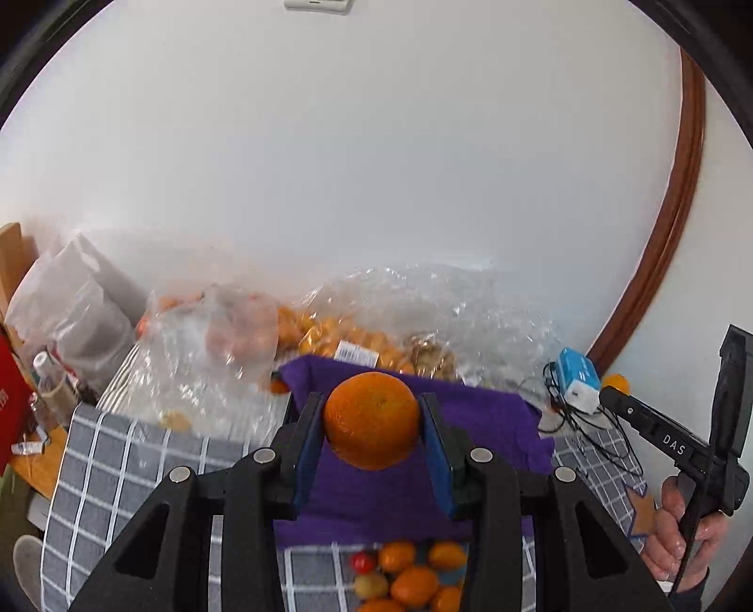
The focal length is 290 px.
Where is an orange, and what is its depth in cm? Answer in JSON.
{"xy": [372, 420], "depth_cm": 9.7}
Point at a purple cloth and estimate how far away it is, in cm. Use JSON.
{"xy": [489, 414], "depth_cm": 38.4}
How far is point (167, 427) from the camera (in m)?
0.227
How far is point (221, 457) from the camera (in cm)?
23.4
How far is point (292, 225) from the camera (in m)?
0.386
